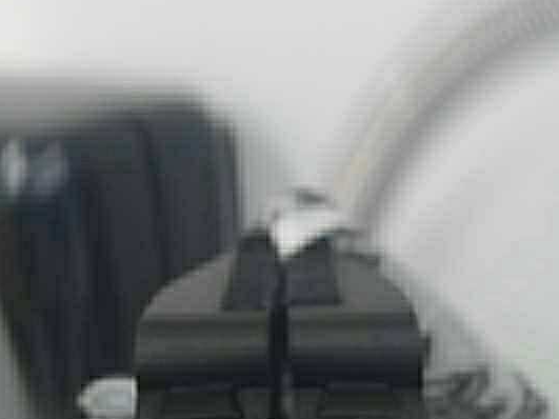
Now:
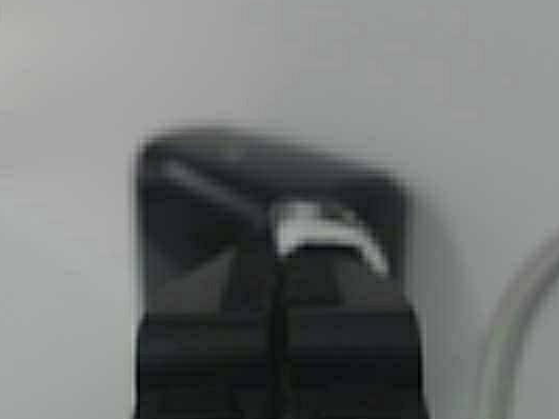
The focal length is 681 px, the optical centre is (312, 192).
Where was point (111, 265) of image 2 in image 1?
out of view
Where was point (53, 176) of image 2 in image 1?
out of view
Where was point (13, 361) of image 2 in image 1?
out of view
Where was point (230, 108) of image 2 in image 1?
out of view
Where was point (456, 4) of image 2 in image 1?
out of view
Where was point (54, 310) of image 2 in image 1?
out of view
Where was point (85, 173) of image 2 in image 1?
out of view
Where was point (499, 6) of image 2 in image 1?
out of view
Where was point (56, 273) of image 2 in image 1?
out of view
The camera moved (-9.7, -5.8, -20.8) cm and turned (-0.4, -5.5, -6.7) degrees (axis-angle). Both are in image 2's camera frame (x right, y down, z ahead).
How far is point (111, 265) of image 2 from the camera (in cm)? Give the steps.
Match in image 1: out of view, so can't triangulate
Estimated depth ≈ 113.7 cm
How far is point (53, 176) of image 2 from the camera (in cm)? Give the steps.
Match in image 1: out of view, so can't triangulate
Estimated depth ≈ 116.5 cm
